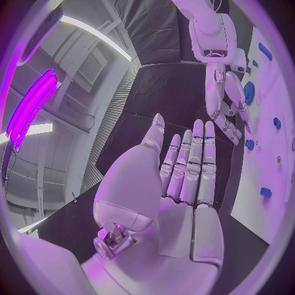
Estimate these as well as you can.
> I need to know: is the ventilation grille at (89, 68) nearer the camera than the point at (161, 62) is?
Nope.
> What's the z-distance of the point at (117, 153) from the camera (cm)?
The camera is 94.0 centimetres from the point at (117, 153).
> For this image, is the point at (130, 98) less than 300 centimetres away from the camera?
Yep.
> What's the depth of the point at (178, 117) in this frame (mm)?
About 759 millimetres from the camera.
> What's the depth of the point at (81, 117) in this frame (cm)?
It's roughly 158.3 centimetres from the lens.
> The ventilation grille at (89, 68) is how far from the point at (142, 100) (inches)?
About 60.4 inches, straight-line.
